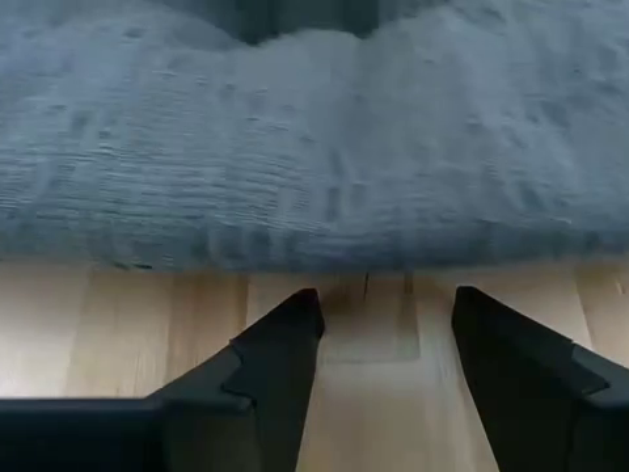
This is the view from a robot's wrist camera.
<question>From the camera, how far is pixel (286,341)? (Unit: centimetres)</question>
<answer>Maybe 7.4 cm.</answer>
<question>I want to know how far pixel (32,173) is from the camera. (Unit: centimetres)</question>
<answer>Approximately 10.5 cm.</answer>
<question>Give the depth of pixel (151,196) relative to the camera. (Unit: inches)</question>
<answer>Pixel (151,196) sits about 3.9 in away.</answer>
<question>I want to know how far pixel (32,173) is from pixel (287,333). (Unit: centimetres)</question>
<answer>~7.4 cm</answer>
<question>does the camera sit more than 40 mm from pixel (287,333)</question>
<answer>yes</answer>
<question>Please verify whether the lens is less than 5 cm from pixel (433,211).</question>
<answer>no</answer>
